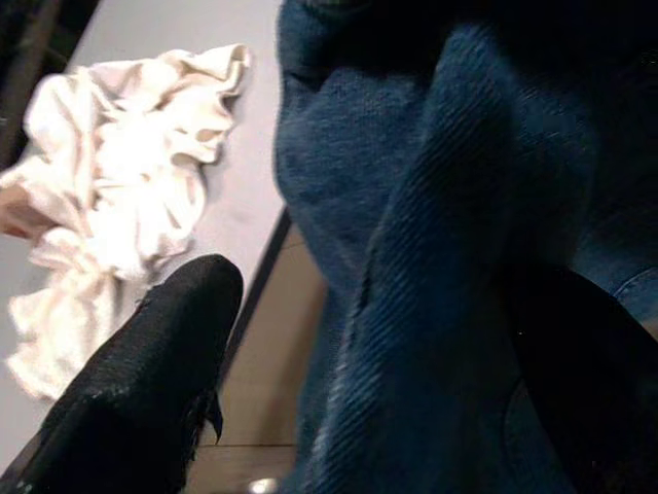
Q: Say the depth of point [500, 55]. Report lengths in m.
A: Around 0.069 meters.
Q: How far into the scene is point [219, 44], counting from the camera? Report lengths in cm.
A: Point [219, 44] sits about 45.5 centimeters away.
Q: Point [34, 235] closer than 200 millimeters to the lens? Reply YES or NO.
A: NO
